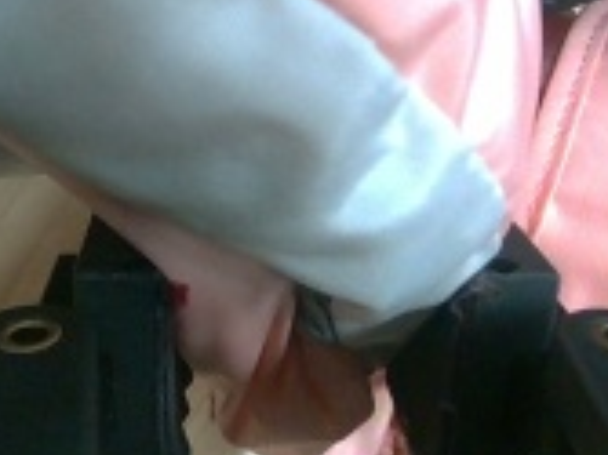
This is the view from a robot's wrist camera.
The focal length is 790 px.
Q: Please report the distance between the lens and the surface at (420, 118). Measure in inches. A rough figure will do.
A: 3 in
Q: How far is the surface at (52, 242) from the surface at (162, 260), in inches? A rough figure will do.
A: 5 in
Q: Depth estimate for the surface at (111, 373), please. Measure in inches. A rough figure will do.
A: 3 in
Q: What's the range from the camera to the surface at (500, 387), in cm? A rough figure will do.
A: 8 cm
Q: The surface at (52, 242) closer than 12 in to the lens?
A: yes
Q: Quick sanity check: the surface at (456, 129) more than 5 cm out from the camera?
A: yes
